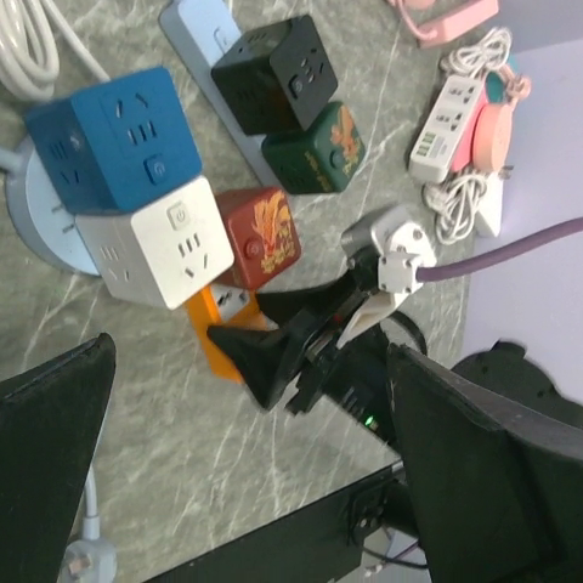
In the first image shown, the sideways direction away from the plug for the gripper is right.
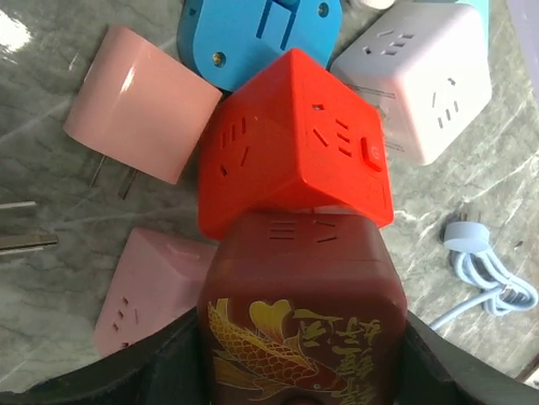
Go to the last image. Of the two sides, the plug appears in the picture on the right.
